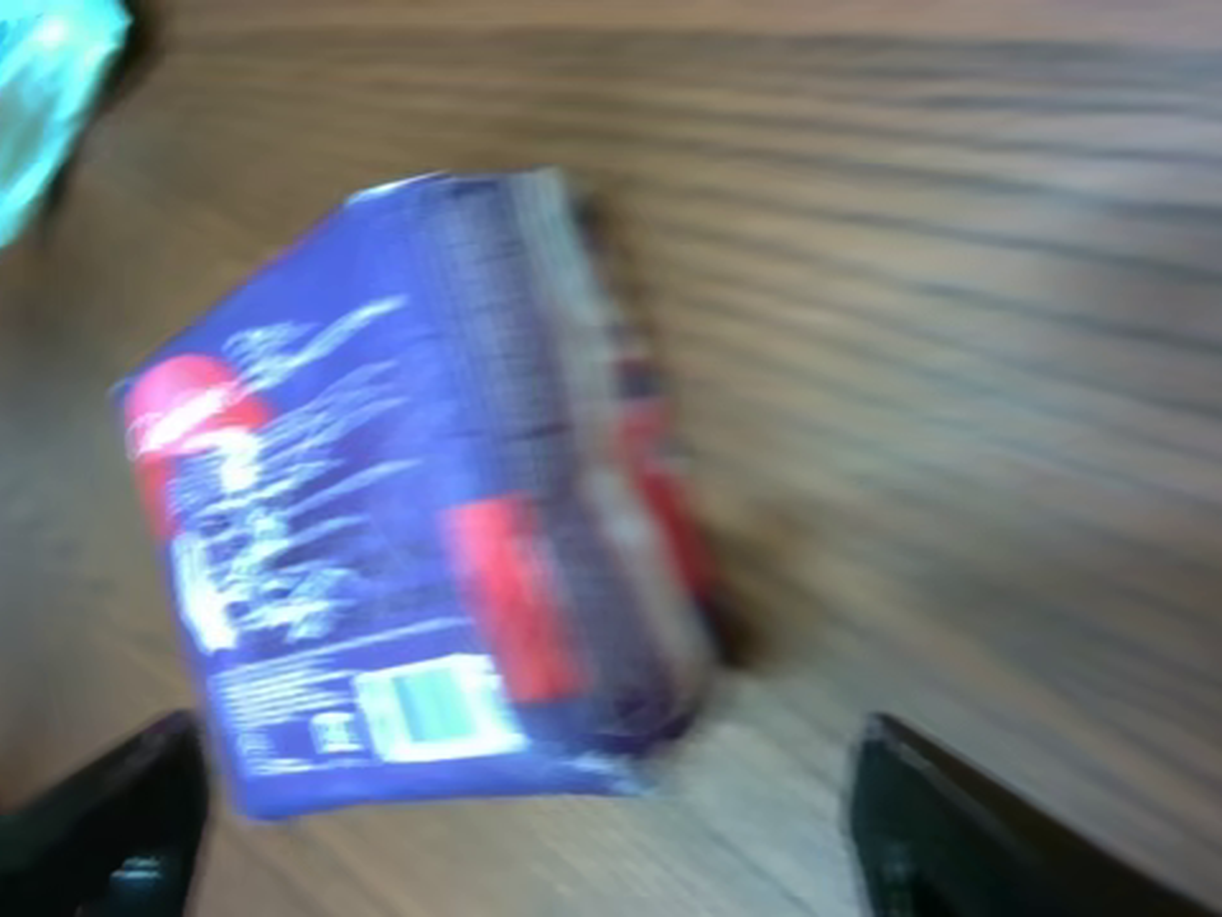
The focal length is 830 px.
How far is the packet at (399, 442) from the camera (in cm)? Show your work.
Actual size ≈ 11.7 cm
Edge pixels: (333, 214), (501, 794)
Apparent size = √((501 − 333)² + (794 − 214)²) = 604 px
Depth = focal length × actual size / apparent size = 830 × 11.7 / 604 = 16.1 cm
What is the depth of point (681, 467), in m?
0.185
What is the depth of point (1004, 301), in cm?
14.5
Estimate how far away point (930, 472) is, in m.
0.155
